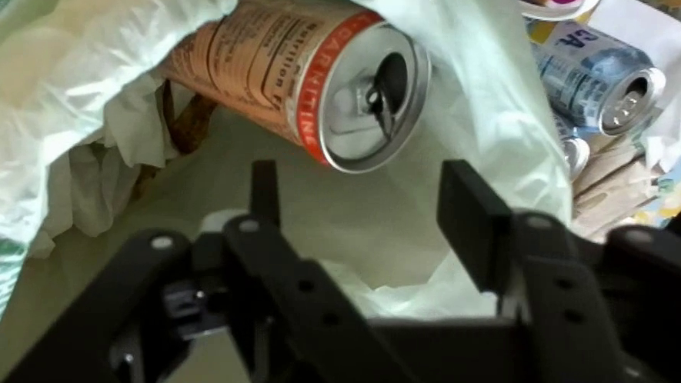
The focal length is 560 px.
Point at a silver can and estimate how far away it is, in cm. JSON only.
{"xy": [600, 74], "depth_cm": 37.7}
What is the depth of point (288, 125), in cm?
18.8
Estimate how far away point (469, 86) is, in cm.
16.7
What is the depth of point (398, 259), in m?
0.22
